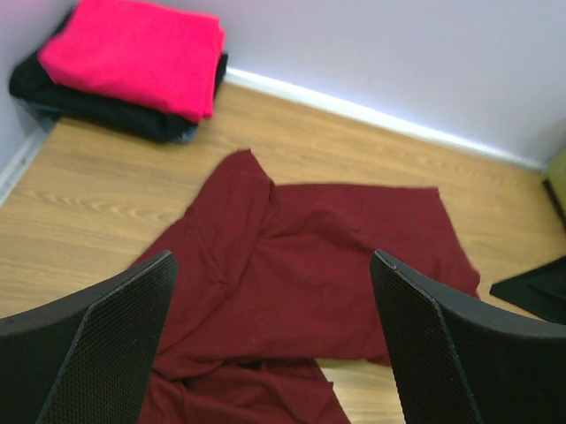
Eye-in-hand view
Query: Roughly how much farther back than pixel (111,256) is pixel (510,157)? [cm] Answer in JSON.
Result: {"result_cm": 35.0}
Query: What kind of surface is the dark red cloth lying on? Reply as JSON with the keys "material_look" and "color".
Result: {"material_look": "wood", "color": "light brown"}
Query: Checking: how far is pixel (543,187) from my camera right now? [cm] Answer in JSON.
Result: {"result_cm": 72.7}
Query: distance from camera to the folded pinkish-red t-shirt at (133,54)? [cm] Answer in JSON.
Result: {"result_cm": 46.7}
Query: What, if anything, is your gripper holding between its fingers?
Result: My gripper doesn't appear to be holding anything, as its fingers are wide open above the dark red cloth.
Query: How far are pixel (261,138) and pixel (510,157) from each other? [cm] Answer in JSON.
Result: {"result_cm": 55.9}
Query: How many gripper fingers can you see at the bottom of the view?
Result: Two gripper fingers are visible.
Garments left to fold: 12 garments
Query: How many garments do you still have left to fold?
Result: I have 12 garments left to fold.
